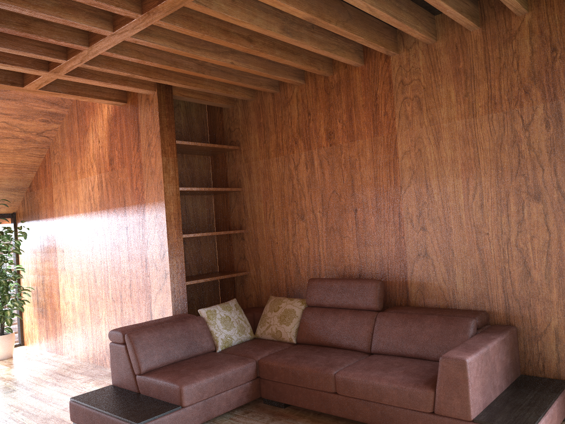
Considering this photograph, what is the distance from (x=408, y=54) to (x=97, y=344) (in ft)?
12.1

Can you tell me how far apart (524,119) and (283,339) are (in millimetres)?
2178

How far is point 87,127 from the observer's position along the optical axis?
456 cm

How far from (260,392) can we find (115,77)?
8.08 ft

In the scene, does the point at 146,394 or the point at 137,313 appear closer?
the point at 146,394

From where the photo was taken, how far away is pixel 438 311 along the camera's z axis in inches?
122

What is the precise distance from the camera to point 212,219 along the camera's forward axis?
4686 millimetres

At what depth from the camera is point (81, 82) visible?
11.4 feet

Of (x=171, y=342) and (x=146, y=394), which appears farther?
(x=171, y=342)

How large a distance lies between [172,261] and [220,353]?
0.84 m

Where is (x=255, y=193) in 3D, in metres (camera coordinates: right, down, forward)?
(-0.31, -0.19, 4.33)

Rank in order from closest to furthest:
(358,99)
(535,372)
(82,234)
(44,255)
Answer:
(535,372) → (358,99) → (82,234) → (44,255)

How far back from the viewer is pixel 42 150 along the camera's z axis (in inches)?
201

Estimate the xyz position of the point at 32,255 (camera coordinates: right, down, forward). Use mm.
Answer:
(-2887, 460, 5480)

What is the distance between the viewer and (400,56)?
3.37 meters

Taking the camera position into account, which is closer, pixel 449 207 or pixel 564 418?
pixel 564 418

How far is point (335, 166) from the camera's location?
3.76 m

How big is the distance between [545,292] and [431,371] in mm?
824

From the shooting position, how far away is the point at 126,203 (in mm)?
4166

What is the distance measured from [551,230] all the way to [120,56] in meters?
2.77

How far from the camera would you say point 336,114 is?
3738 mm

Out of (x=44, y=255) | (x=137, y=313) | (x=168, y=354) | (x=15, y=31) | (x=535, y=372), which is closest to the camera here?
(x=15, y=31)

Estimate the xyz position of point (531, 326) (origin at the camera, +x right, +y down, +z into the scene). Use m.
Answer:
(1.42, 0.65, 2.87)
